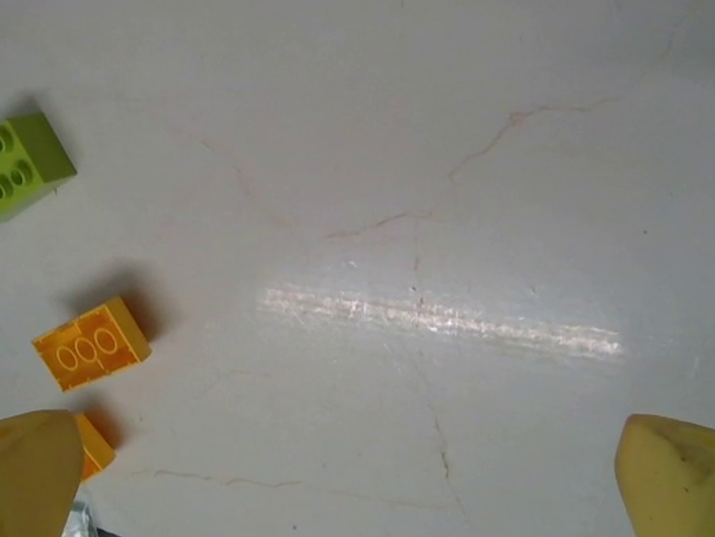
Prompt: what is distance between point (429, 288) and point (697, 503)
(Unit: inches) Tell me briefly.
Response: It's about 5.2 inches.

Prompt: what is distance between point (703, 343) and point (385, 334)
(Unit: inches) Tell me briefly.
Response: It's about 4.3 inches.

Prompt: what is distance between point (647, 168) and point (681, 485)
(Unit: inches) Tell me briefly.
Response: It's about 4.5 inches.

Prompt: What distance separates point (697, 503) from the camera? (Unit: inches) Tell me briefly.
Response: Somewhere near 3.0 inches.

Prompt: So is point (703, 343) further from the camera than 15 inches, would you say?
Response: no

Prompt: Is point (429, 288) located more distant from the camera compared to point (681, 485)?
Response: yes

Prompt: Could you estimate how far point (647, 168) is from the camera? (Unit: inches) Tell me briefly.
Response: 6.5 inches or so.

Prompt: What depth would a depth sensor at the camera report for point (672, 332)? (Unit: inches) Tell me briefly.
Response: I'd say 7.2 inches.

